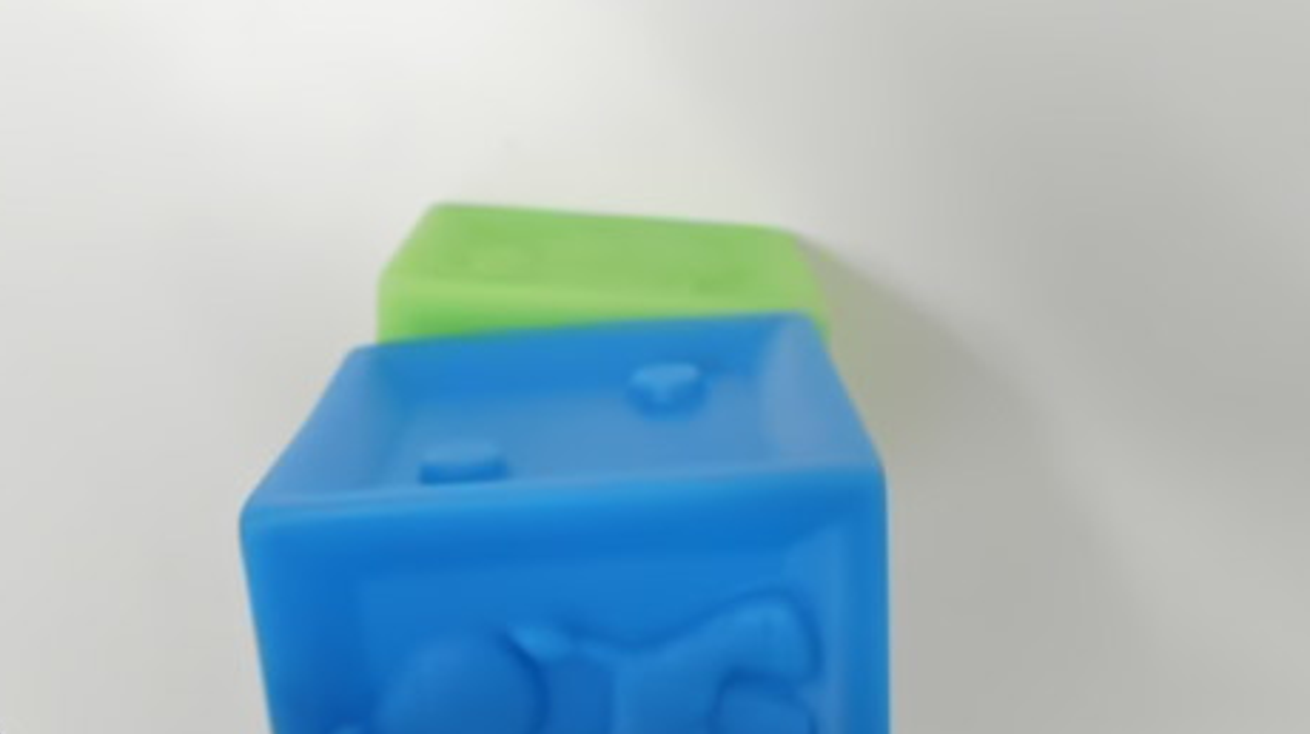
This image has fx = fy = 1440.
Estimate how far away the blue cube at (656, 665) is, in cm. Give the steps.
Real size: about 5.3 cm
Opposite edges: (268, 693), (884, 650)
Size in the image = sqrt((884 - 268)^2 + (693 - 650)^2) = 617 px
Distance = focal length * real size / size in the image = 1440 * 5.3 / 617 = 12.4 cm
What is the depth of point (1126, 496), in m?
0.227
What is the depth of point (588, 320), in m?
0.169
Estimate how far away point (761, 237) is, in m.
0.208
